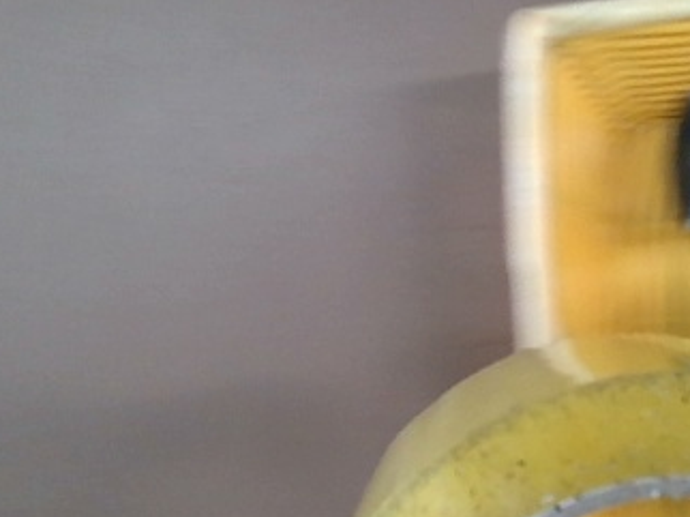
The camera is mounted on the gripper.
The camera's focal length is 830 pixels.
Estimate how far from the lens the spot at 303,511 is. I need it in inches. 13.9 in
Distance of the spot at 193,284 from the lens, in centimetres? 35.5 cm
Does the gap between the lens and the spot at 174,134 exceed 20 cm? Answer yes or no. Yes
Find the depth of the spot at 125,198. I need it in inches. 14.1 in
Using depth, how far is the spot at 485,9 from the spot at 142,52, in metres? 0.139 m
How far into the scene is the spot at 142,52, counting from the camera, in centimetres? 35.3 cm
